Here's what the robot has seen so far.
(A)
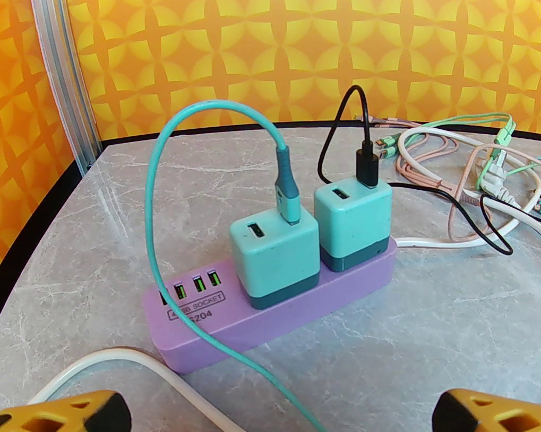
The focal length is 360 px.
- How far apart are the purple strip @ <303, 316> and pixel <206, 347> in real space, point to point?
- 6.0 cm
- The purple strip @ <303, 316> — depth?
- 20.4 cm
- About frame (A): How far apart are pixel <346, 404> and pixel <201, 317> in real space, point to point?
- 9.2 cm
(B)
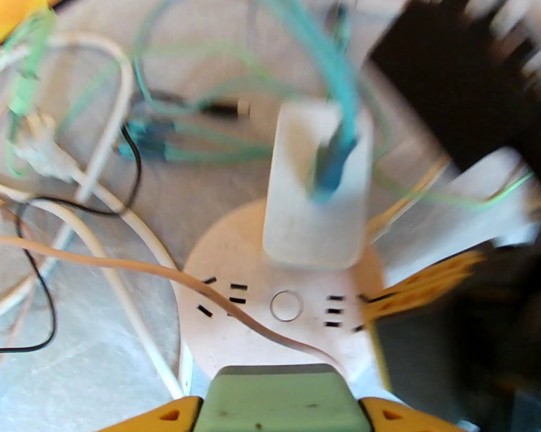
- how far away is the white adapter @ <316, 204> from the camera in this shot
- 11.1 cm
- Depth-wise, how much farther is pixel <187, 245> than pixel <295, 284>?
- 3.3 cm
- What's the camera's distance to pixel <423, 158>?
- 20.1 cm
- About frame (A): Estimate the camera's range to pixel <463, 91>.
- 39.8 cm
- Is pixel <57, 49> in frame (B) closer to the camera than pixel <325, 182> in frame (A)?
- yep
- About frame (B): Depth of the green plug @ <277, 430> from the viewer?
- 6.4 cm
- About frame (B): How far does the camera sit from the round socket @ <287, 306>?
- 15.9 cm
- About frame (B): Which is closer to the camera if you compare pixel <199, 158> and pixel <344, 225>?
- pixel <344, 225>
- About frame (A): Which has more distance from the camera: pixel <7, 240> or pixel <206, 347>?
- pixel <7, 240>
